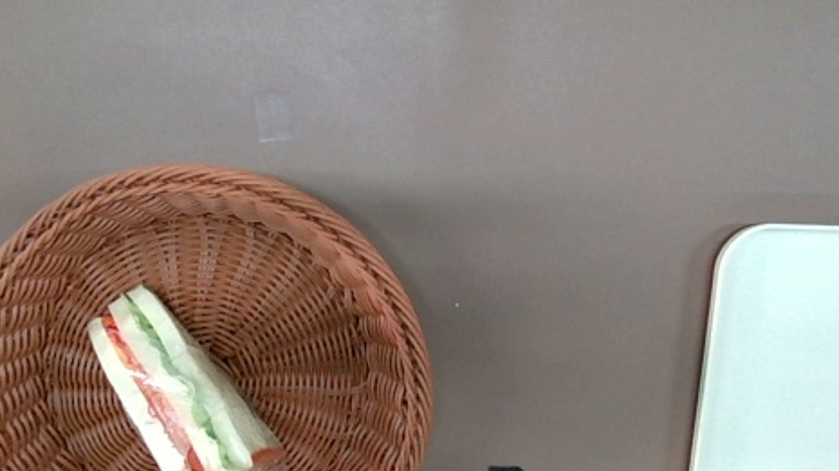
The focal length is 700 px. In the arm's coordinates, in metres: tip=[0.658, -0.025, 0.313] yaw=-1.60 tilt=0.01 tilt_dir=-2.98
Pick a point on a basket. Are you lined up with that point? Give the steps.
Basket: at (273, 280)
Going straight down, the gripper lands at: (304, 232)
Error right in the picture ≈ -0.022 m
Error up in the picture ≈ -0.039 m
Picture right, in the arm's axes = (cos(yaw), sin(yaw)) = (cos(-1.60), sin(-1.60)) = (-0.029, -1.000)
Picture up, in the arm's axes = (-sin(yaw), cos(yaw)) = (1.000, -0.029)
Move = error right × picture right + error up × picture up = -0.022 × (-0.029, -1.000) + (-0.039) × (1.000, -0.029) = (-0.038, 0.023) m
New position = tip + move = (0.658, -0.025) + (-0.038, 0.023) = (0.620, -0.002) m
Distance to move = √((-0.038)² + 0.023²) = 0.044 m
Lined up (within 0.02 m)? 0.044 ≥ 0.02, so no
